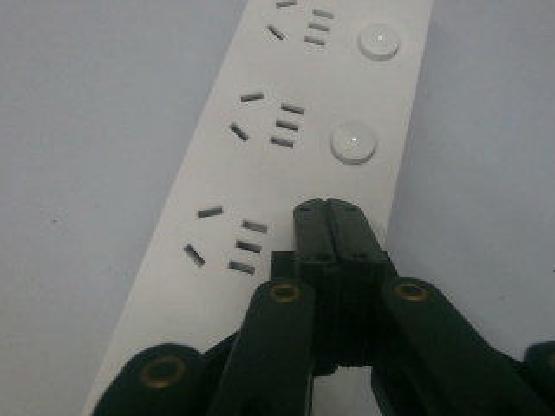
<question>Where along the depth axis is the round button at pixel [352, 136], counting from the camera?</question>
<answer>Somewhere near 104 mm.</answer>
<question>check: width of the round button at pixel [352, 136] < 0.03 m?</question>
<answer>yes</answer>
